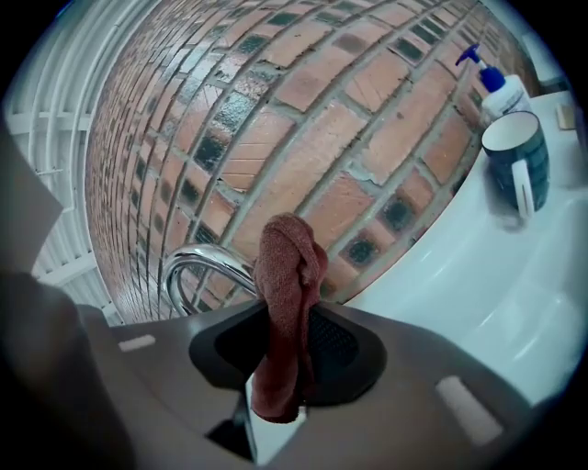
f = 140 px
For pixel x=199, y=298 and pixel x=264, y=217, how much farther from the camera is the first?
a: 299mm
b: 87mm
c: 161mm
b
How far does the camera sit from the cloth @ x=287, y=312?
a: 140mm
b: 379mm
c: 230mm
d: 85mm
d
What's the front-to-back distance from pixel x=295, y=306 to pixel x=356, y=246, relative to the camera?
a: 163mm
b: 77mm
c: 347mm
b
